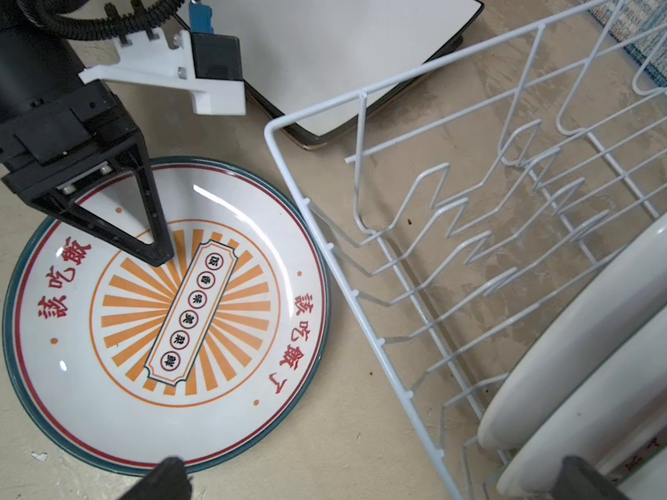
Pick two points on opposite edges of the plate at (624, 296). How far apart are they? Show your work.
Physical span ≈ 2.4 cm
Edges: (601, 271), (646, 320)
Span in the image = √((646 - 601)² + (320 - 271)²) = 67 px
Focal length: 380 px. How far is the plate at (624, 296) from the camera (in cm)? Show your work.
Distance = focal length · physical span / span in the image = 380 · 2.4 / 67 = 13.6 cm
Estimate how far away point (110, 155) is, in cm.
20.9
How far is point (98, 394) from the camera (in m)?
0.246
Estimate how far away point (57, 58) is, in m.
0.199
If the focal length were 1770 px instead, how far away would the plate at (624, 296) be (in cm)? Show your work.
Distance = focal length · physical span / span in the image = 1770 · 2.4 / 67 = 63.4 cm
